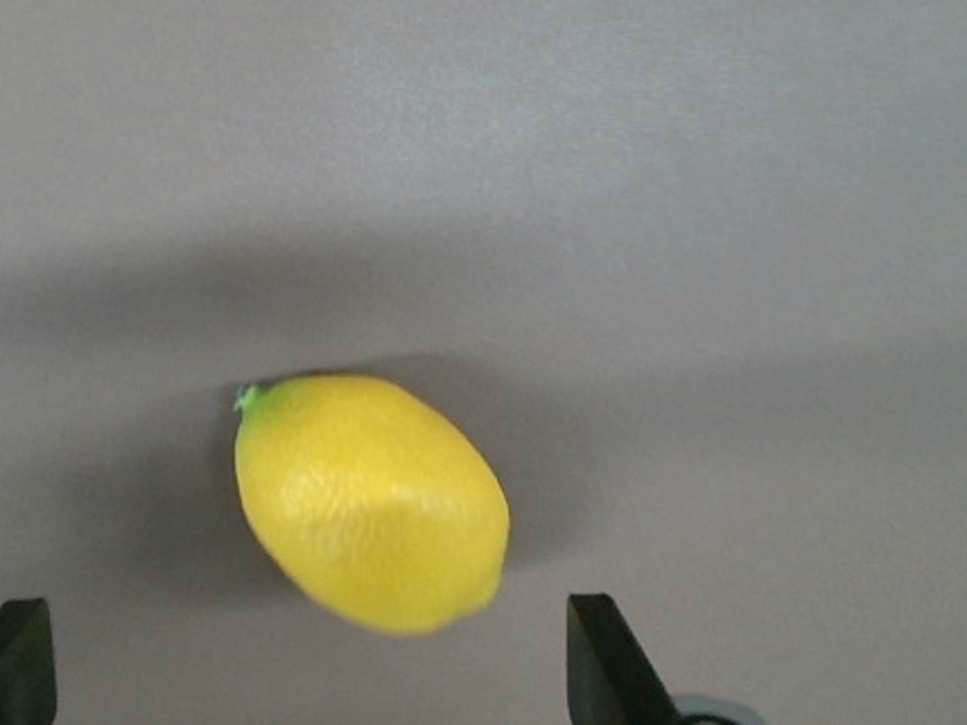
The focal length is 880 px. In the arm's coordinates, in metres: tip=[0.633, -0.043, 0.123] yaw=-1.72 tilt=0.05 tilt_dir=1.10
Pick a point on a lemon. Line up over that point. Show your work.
Lemon: at (371, 500)
Going straight down, the gripper lands at: (341, 481)
Gap right in the image ~ 0.009 m
Gap up in the image ~ -0.005 m
Image right, in the arm's axes = (cos(yaw), sin(yaw)) = (cos(-1.72), sin(-1.72)) = (-0.149, -0.989)
Image up, in the arm's axes = (-sin(yaw), cos(yaw)) = (0.989, -0.149)
Move = gap right * image right + gap up * image up = 0.009 * (-0.149, -0.989) + (-0.005) * (0.989, -0.149) = (-0.006, -0.008) m
Target = tip + move = (0.633, -0.043) + (-0.006, -0.008) = (0.627, -0.051) m
Length of the move = sqrt((-0.006)**2 + (-0.008)**2) = 0.010 m
Lined up already (within 0.02 m)? 0.010 < 0.02, so yes
